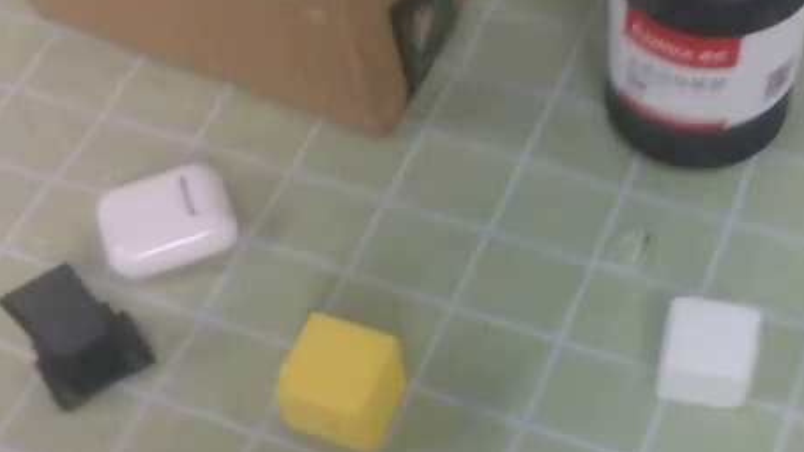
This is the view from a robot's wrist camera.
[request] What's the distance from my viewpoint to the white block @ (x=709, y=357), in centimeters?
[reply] 41.5 cm.
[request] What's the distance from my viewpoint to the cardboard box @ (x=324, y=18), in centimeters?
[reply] 42.3 cm.
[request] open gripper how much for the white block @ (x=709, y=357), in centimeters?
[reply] I'd estimate 3.6 cm.
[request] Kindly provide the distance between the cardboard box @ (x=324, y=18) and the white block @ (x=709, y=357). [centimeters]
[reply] Close to 20.3 cm.
